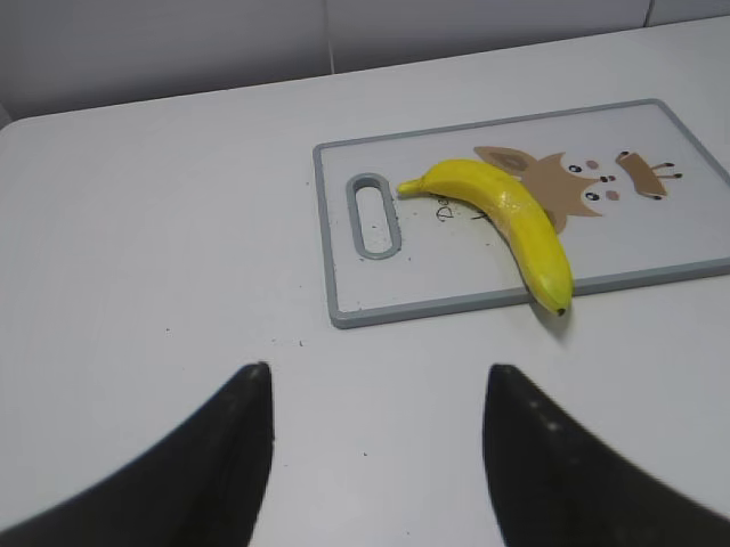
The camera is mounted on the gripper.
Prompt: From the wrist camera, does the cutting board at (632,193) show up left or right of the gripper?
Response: right

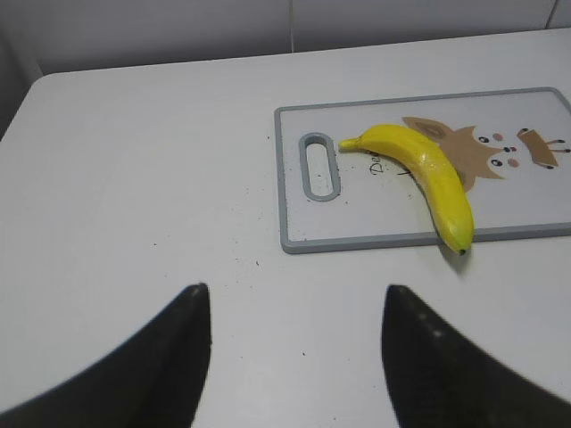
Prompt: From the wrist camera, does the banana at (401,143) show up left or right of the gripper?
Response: right

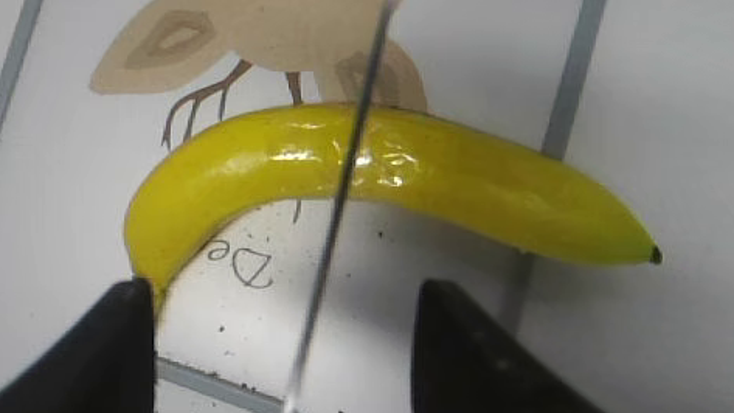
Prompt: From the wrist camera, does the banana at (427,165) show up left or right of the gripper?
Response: right

